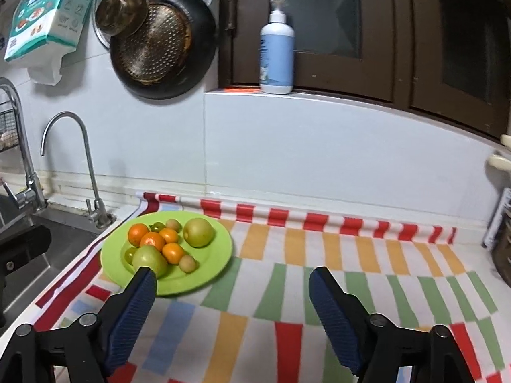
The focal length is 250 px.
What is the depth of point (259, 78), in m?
0.411
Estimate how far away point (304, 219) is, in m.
0.458
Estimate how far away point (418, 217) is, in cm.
41.9
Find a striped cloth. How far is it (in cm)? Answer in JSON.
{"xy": [234, 363], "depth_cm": 23.1}
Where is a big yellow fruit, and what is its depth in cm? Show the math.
Position in the image: (196, 232)
Edges: (187, 221), (208, 243)
Span in the image = sqrt((208 - 187)^2 + (243 - 221)^2) = 30 px
Actual span ≈ 5.0 cm
Distance from the camera = focal length * actual span / span in the image = 250 * 5.0 / 30 = 41.7 cm
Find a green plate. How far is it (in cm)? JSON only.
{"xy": [212, 258], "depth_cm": 37.6}
